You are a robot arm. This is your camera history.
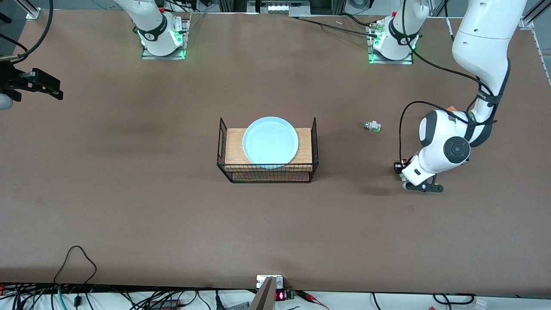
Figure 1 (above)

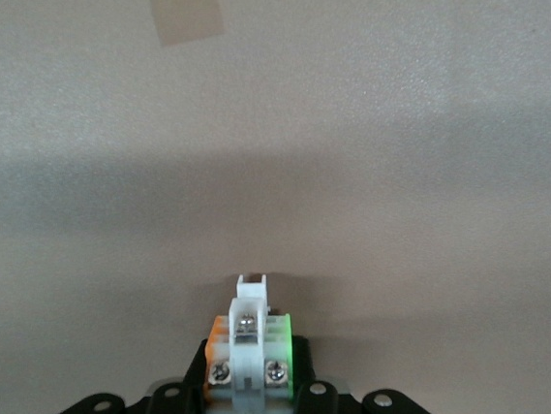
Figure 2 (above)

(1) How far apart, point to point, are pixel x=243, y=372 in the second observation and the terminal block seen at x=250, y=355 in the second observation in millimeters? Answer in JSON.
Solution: {"estimate_mm": 6}
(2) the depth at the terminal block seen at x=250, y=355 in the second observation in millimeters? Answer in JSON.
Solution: {"estimate_mm": 121}
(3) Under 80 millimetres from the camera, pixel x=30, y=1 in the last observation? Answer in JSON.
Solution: {"estimate": false}
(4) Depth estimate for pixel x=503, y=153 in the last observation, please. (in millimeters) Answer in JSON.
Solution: {"estimate_mm": 136}
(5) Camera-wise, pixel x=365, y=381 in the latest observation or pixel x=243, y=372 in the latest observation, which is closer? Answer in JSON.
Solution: {"estimate": "pixel x=243, y=372 in the latest observation"}
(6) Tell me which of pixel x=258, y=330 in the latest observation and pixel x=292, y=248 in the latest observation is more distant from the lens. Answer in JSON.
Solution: {"estimate": "pixel x=292, y=248 in the latest observation"}
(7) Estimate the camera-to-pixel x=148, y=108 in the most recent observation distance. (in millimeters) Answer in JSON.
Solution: {"estimate_mm": 137}
